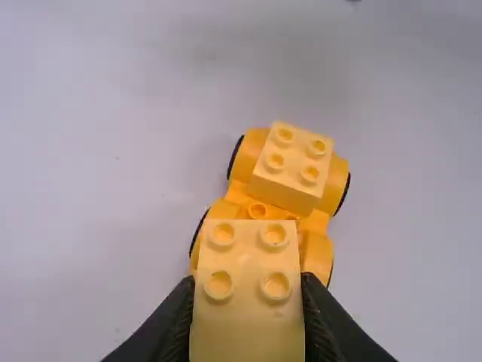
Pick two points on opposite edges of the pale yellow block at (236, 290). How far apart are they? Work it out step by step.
Real size ≈ 3.1 cm
Endpoints: (195, 290), (300, 290)
Size in pixels = 300 - 195 = 105 px
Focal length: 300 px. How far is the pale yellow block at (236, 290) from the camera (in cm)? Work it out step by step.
Distance = focal length × real size / size in pixels = 300 × 3.1 / 105 = 8.9 cm
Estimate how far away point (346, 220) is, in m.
0.168
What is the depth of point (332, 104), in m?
0.221
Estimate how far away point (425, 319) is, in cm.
14.4
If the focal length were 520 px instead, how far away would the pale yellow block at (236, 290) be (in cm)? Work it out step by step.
Distance = focal length × real size / size in pixels = 520 × 3.1 / 105 = 15.4 cm
